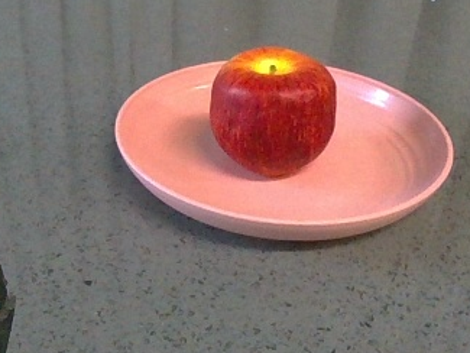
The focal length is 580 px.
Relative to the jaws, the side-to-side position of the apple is 3.7 cm right.
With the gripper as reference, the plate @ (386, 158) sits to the right.
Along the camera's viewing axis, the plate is 35.1 cm out.
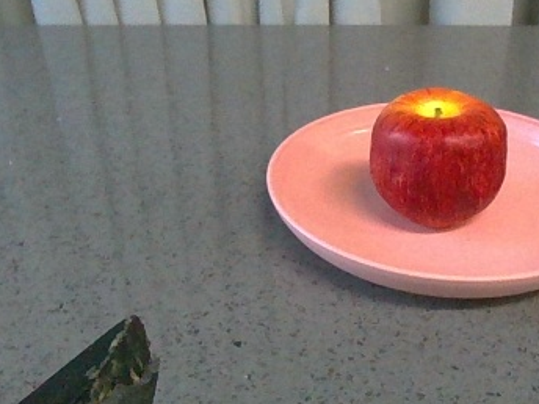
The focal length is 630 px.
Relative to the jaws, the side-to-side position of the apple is 3.7 cm right.
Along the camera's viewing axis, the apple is 29.7 cm out.
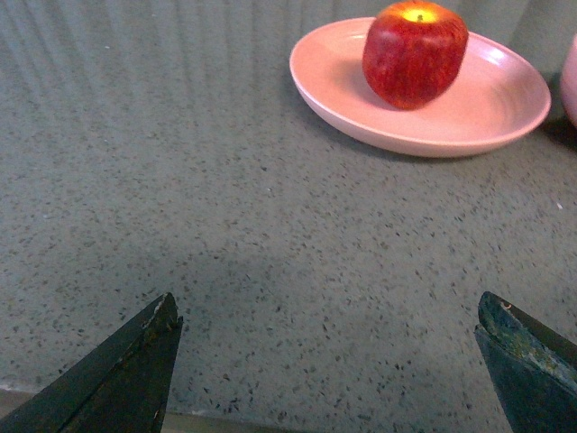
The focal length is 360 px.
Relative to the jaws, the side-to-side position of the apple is 7.4 cm right.
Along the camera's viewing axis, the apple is 23.6 cm out.
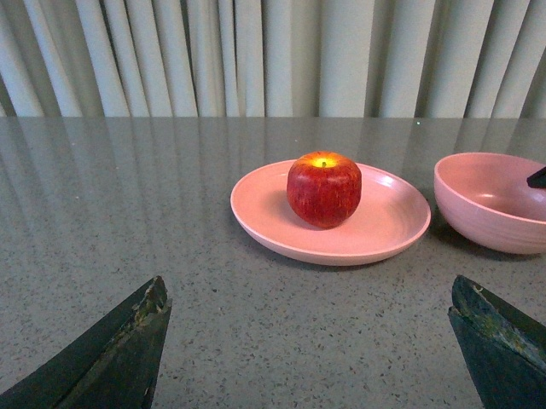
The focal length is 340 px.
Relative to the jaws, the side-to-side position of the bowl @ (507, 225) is 17.7 cm right.
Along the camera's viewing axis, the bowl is 26.8 cm out.
